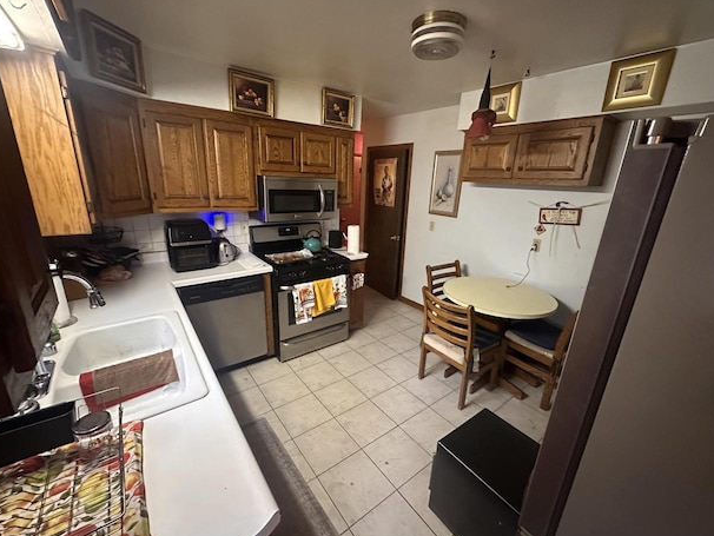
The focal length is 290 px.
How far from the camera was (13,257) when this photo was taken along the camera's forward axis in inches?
18.7

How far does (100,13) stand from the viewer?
1.60 m

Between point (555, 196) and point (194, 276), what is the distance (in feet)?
9.80

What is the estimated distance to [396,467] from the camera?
1.76 metres

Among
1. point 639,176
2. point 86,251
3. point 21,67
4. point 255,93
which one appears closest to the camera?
point 639,176

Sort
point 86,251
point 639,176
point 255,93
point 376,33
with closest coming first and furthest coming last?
1. point 639,176
2. point 376,33
3. point 86,251
4. point 255,93

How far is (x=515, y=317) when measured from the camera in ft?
6.59

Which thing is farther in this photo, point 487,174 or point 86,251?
point 487,174

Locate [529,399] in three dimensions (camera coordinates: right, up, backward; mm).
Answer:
(1372, -1048, -2305)

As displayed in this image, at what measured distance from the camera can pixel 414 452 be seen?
185 cm

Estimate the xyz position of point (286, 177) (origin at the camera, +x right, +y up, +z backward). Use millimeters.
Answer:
(-608, 789, -2572)

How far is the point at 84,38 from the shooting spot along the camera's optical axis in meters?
1.66

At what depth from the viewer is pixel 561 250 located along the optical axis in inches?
97.6

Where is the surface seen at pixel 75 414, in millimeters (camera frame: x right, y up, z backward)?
(-735, -383, -777)

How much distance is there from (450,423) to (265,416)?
4.33 ft

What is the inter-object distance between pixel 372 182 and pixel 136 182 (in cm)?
291

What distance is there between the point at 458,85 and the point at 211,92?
1.98 m

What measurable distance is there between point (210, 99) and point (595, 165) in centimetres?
284

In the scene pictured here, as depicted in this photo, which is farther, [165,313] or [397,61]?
[397,61]

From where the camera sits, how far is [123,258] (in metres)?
2.15

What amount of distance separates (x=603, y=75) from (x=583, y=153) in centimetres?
49

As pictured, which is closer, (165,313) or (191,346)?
(191,346)

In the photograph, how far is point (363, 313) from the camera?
3484mm
